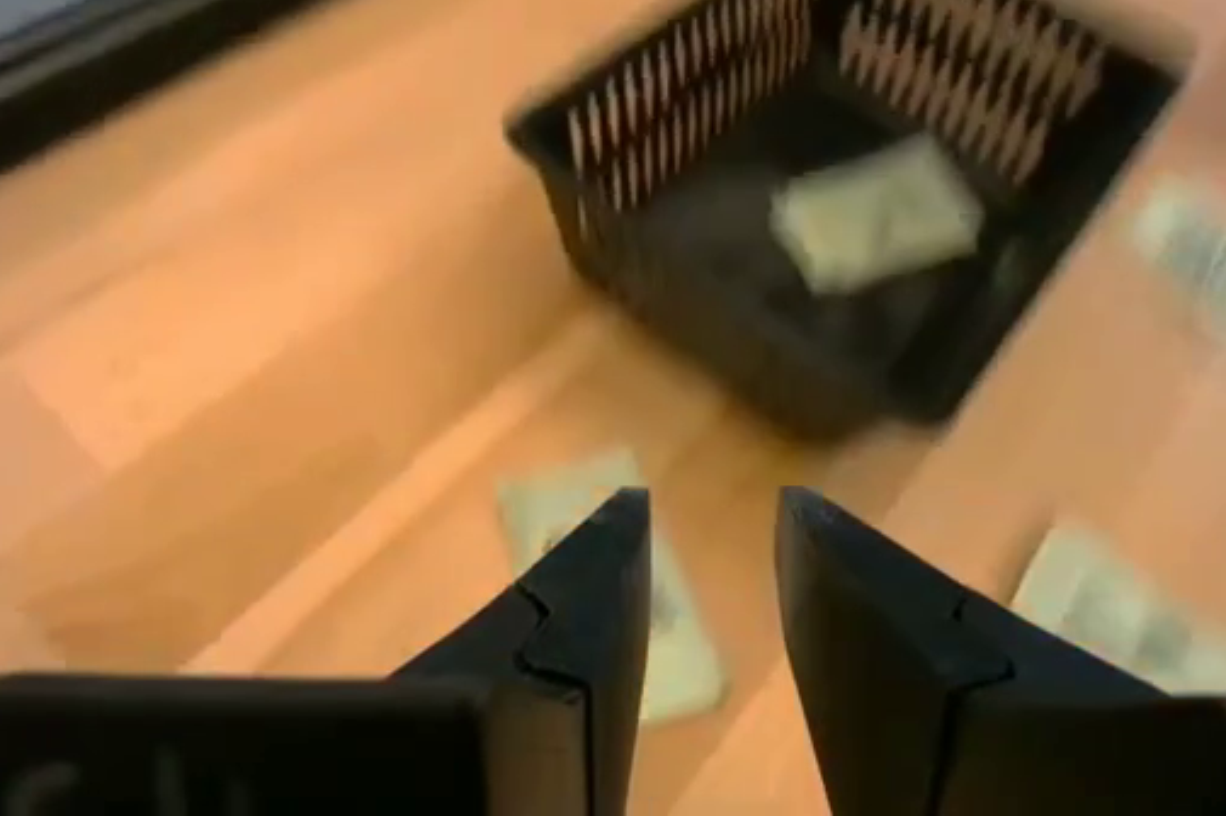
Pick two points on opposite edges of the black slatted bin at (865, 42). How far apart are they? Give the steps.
True span ≈ 11.1 cm
Opposite edges: (659, 29), (1036, 291)
Span in pixels = √((1036 - 659)² + (291 - 29)²) = 459 px
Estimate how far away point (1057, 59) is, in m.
0.226
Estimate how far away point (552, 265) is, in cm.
22.1
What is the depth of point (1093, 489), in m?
0.205
